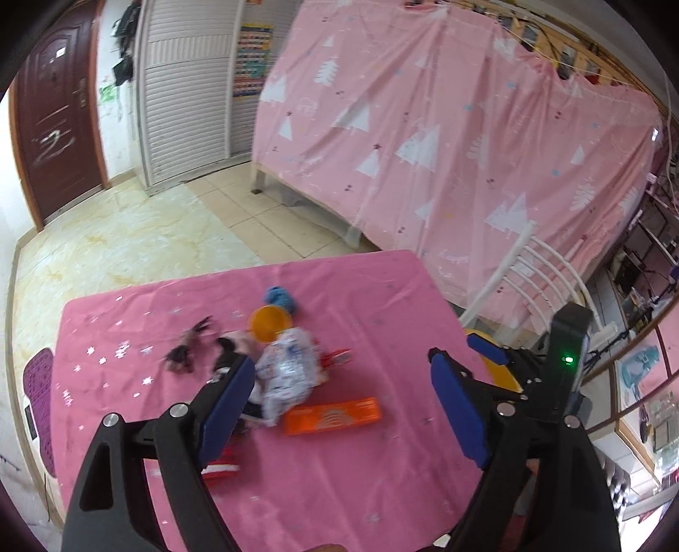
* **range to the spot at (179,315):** 269 mm.
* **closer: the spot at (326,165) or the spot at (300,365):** The spot at (300,365).
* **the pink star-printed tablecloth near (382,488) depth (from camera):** 195 mm.
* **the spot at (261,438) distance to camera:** 210 mm.
